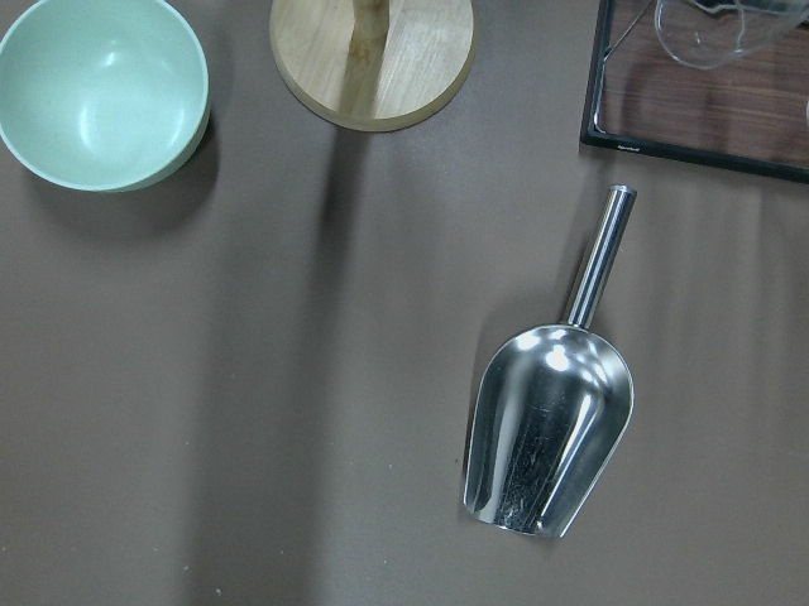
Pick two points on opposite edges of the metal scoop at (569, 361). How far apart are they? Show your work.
True size ≈ 8.1 cm
Edges: (519, 334), (632, 395)
Size in the image = √((632 - 519)² + (395 - 334)²) = 128 px
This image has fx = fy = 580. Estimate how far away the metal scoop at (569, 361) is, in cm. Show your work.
Distance from the camera = focal length × true size / size in the image = 580 × 8.1 / 128 = 36.7 cm
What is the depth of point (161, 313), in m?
0.406
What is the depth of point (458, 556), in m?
0.399
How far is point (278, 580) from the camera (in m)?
0.394
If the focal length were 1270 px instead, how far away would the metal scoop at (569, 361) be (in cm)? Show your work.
Distance from the camera = focal length × true size / size in the image = 1270 × 8.1 / 128 = 80.4 cm
